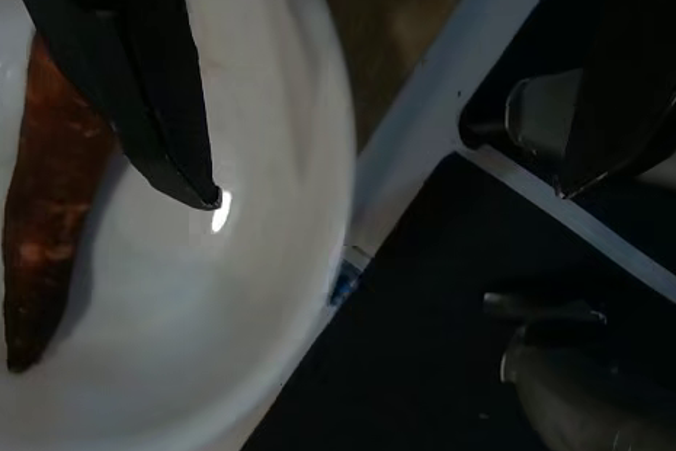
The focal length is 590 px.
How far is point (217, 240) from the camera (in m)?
0.18
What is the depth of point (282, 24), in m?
0.14
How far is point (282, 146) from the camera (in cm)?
16.2
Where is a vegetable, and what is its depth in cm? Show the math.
Location: (45, 211)
Edges: (7, 201), (87, 214)
Span in the image = √((87 − 7)² + (214 − 201)²) = 81 px
Physical span ≈ 2.2 cm
Distance from the camera = focal length × physical span ÷ span in the image = 590 × 2.2 ÷ 81 = 16.0 cm
